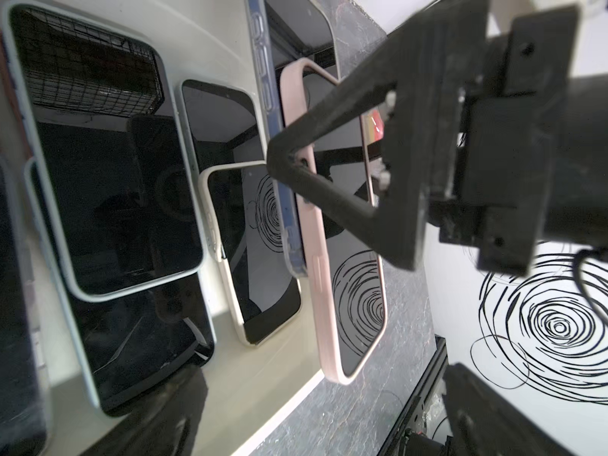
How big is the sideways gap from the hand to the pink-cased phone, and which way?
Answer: 14 millimeters to the left
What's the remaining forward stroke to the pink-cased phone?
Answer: about 72 millimeters
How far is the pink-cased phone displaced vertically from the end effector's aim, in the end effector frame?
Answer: 87 millimeters up
